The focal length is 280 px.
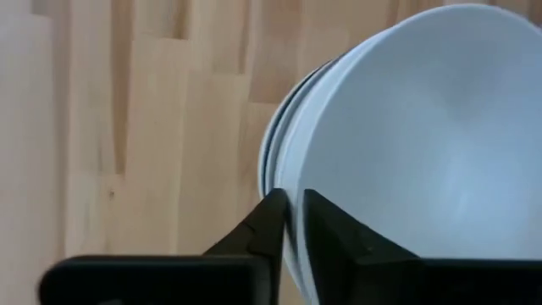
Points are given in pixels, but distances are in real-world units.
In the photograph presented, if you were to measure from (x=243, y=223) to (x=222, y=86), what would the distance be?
0.17 meters

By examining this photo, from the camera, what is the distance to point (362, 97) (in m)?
0.12

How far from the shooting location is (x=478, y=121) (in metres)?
0.14

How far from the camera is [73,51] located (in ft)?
0.69

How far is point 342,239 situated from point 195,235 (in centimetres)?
19.6

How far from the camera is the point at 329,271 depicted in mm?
73

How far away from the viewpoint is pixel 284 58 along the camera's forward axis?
0.761 feet

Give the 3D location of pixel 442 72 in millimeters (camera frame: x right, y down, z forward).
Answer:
(79, -38, 127)

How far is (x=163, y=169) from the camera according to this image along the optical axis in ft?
0.75

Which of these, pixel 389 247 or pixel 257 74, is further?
pixel 257 74

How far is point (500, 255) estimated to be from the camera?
140mm

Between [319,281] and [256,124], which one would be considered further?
[256,124]

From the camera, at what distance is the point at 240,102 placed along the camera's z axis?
0.23 metres

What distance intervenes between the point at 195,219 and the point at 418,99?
0.626ft

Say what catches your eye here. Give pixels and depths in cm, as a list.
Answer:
- top white bowl [423,127]: 13.6 cm

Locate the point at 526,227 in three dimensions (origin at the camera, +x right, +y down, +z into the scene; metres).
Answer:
(0.132, 0.038, 0.141)

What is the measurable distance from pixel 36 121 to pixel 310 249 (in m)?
0.24

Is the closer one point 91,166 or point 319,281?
point 319,281
